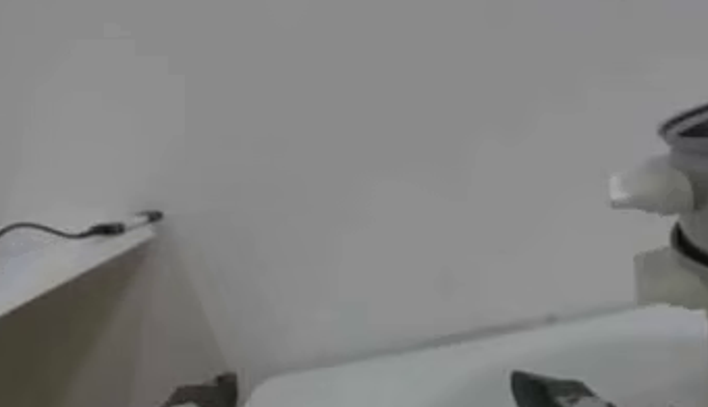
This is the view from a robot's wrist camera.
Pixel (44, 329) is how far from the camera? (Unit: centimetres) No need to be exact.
86
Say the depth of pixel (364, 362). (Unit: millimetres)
774
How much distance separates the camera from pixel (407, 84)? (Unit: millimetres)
738
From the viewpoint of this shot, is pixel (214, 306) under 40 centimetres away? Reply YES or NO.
NO
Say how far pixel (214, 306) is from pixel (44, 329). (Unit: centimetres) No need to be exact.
23
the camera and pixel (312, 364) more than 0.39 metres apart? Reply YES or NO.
YES
